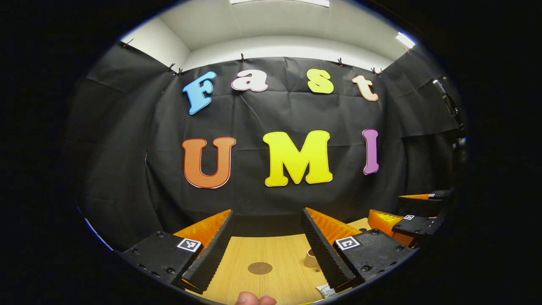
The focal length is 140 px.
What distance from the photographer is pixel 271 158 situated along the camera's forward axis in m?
0.610

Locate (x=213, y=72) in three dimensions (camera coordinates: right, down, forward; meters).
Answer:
(-0.355, -0.583, 0.635)

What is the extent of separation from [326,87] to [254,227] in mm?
967

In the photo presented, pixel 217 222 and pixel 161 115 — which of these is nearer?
pixel 217 222

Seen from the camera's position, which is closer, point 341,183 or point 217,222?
point 217,222

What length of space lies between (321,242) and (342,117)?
762mm

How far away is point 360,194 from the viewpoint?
2.096 ft

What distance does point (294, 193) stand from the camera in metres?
0.611

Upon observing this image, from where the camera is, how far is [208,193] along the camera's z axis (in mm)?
582

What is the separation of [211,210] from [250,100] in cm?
65.4

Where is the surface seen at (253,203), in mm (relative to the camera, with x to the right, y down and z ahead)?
(-80, 252, 593)

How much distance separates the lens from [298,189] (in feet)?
2.016

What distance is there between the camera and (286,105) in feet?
2.093

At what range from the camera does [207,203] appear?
579mm

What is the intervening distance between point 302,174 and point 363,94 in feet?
2.513

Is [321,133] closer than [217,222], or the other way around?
[217,222]

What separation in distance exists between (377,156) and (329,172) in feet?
1.221

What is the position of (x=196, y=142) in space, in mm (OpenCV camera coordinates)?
(-371, -71, 597)

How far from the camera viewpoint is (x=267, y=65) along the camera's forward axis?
0.649 metres

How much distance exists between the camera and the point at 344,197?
631 millimetres

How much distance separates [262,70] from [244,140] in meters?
0.498
